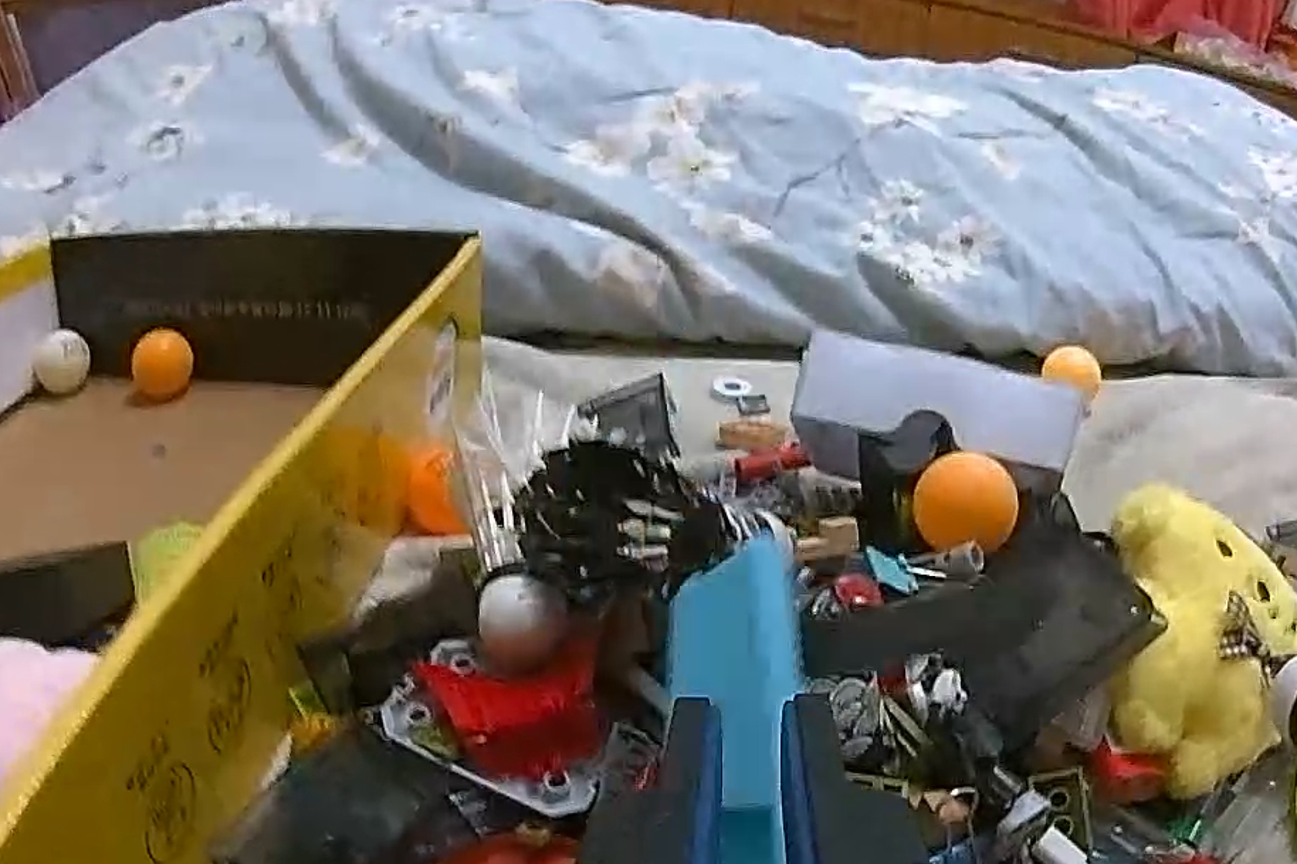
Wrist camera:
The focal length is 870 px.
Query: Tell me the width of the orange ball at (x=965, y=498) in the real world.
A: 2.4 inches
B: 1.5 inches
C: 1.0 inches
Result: B: 1.5 inches
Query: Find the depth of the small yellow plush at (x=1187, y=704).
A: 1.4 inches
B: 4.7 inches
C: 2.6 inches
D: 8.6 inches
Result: D: 8.6 inches
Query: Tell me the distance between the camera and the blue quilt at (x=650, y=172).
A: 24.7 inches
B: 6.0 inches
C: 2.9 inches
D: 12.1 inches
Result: A: 24.7 inches
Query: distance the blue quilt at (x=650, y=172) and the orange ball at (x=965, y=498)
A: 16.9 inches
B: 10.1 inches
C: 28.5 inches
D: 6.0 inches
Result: A: 16.9 inches
